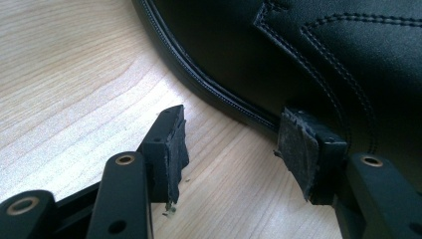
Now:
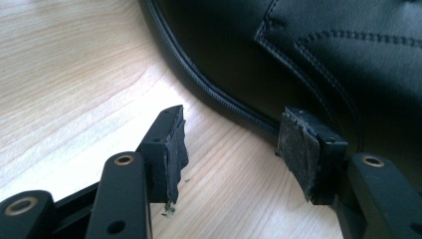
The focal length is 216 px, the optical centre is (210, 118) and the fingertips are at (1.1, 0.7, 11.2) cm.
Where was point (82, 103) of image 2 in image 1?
[62, 97]
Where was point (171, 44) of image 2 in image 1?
[161, 31]
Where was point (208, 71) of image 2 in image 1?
[202, 61]
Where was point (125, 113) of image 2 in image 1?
[112, 108]
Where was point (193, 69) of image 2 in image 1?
[186, 59]
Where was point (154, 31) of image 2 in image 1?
[143, 16]
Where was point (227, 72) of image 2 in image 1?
[223, 62]
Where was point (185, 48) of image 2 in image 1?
[176, 35]
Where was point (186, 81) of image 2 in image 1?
[179, 72]
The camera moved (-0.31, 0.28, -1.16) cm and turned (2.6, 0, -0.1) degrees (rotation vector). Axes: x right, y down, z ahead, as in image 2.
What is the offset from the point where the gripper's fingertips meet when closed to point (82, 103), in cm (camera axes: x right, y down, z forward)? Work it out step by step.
Match in image 1: (62, 97)
Lens distortion: small
Corrected for the turn = (62, 97) rotated by (-2.6, 0, 0.1) degrees = (63, 107)
Shift in x = 63 - 82 = -19 px
Pixels from centre = 63 - 210 = -147 px
Depth = (focal length · move right - pixels from centre · move ahead) / shift = (216 · (-0.31) - (-147) · (-1.16)) / (-19) = (-66.96 - 170.52) / (-19) = -237.48 / (-19) = 12.5 cm
Right of the camera = (x - centre x) · depth / focal length = (82 - 210) · 12.5 / 216 = -7.4 cm
Down from the camera = (y - centre y) · depth / focal length = (103 - 118) · 12.5 / 216 = -0.9 cm
Offset = (right, down, depth) - fingertips = (-7.4, -0.9, 12.5) - (1.1, 0.7, 11.2) = (-8.5, -1.6, 1.3) cm
Between the fingers? no
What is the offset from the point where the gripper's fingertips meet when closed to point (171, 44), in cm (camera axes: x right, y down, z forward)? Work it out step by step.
Match in image 1: (161, 31)
Lens distortion: small
Corrected for the turn = (161, 31) rotated by (-2.6, 0, 0.1) degrees = (162, 42)
Shift in x = 162 - 171 = -9 px, too small to triangulate
Depth by eye ≈ 13.7 cm
Right of the camera = (x - centre x) · depth / focal length = (171 - 210) · 13.7 / 216 = -2.5 cm
Down from the camera = (y - centre y) · depth / focal length = (44 - 118) · 13.7 / 216 = -4.7 cm
Offset = (right, down, depth) - fingertips = (-2.5, -4.7, 13.7) - (1.1, 0.7, 11.2) = (-3.6, -5.4, 2.5) cm
Between the fingers? no
